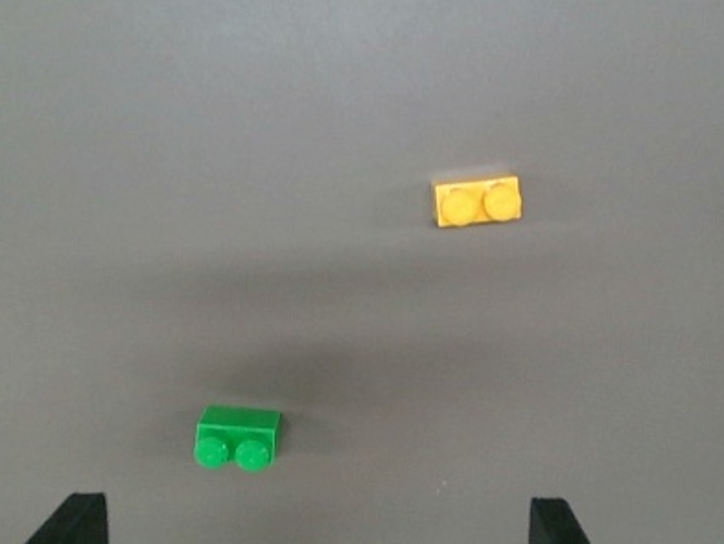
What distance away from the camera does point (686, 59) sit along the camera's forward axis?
21.43 inches

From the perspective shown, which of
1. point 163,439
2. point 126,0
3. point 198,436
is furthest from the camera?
point 163,439

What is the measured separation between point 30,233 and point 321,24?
0.29m

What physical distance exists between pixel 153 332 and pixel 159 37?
0.775ft

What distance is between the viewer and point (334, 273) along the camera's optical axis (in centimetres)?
58.3

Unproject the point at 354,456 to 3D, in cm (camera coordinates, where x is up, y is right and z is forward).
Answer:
(-15.8, -0.6, 62.2)

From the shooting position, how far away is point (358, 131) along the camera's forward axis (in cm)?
55.6

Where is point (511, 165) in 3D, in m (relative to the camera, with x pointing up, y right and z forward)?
(0.085, 0.118, 0.563)

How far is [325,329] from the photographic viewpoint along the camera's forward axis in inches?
23.42

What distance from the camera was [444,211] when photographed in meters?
0.53

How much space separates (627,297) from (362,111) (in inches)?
10.49

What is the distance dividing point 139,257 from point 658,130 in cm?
42.7

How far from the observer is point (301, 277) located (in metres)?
0.58

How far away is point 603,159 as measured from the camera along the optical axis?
1.846ft

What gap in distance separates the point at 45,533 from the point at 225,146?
0.43m

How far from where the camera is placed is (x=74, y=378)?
23.76 inches

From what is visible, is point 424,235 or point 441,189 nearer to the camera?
point 441,189

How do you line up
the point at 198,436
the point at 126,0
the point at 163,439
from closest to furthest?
the point at 126,0
the point at 198,436
the point at 163,439

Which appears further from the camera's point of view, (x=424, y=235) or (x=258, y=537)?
(x=258, y=537)

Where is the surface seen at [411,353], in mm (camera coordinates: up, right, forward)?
(-67, 42, 600)

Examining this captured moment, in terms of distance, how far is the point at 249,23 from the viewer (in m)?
0.54

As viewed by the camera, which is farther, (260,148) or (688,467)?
(688,467)

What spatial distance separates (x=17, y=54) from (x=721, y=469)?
67.7 cm
